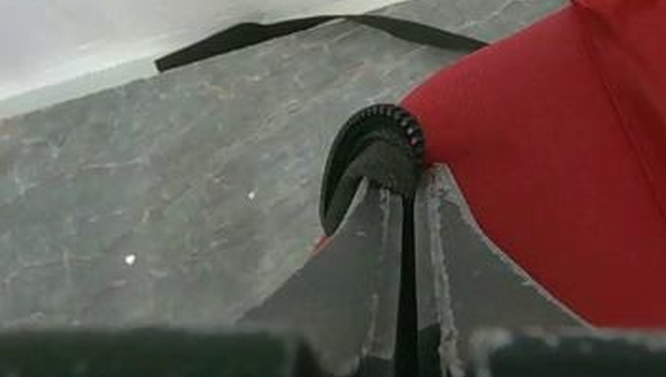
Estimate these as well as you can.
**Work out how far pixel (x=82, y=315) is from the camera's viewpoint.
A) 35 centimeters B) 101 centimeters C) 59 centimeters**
C) 59 centimeters

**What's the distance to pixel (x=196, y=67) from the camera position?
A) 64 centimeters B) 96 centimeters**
A) 64 centimeters

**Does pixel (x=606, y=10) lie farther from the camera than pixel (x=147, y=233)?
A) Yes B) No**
B) No

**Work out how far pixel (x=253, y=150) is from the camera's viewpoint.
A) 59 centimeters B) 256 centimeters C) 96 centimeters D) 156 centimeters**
A) 59 centimeters

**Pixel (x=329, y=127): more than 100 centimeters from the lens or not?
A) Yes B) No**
B) No

